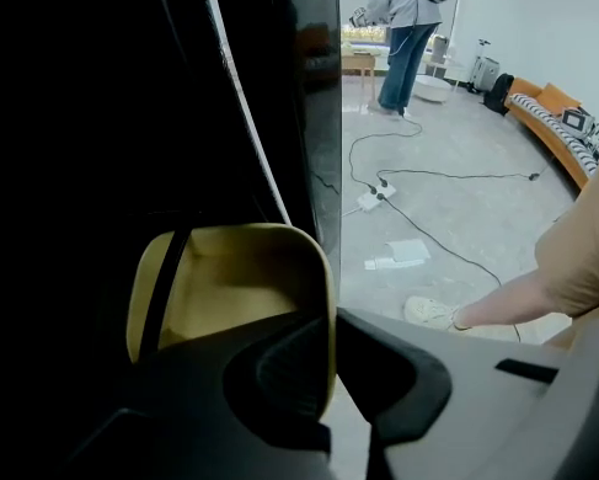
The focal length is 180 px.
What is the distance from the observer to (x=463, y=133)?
4.223ft

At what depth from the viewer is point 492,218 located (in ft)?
2.732

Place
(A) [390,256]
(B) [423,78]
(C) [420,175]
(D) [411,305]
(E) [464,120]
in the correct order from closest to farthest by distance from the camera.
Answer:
(D) [411,305] → (A) [390,256] → (C) [420,175] → (E) [464,120] → (B) [423,78]

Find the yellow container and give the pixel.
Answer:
(231,287)

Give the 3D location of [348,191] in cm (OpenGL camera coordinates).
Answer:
(31.3, 31.1, -113.4)

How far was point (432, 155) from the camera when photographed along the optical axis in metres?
1.180

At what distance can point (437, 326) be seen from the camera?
2.117 feet

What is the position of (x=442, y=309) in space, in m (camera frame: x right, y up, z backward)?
(0.627, -0.336, -0.679)

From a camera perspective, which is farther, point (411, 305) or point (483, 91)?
point (483, 91)

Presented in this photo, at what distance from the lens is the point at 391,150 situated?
4.157 ft

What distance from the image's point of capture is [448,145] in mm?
1218

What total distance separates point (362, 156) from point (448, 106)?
1.869m

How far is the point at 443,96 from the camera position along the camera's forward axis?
5.207 feet

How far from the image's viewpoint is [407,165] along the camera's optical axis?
3.813 ft

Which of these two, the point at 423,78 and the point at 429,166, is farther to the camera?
the point at 423,78

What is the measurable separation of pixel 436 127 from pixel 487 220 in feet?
3.919

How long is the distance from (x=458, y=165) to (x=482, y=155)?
0.435 meters

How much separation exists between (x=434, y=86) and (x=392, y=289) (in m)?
2.625
